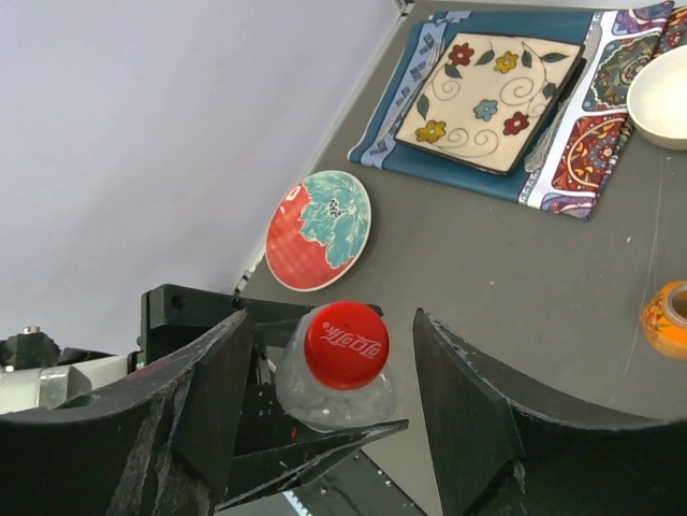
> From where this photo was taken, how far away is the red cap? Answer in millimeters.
144
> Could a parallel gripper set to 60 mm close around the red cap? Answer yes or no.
yes
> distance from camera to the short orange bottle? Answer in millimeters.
366
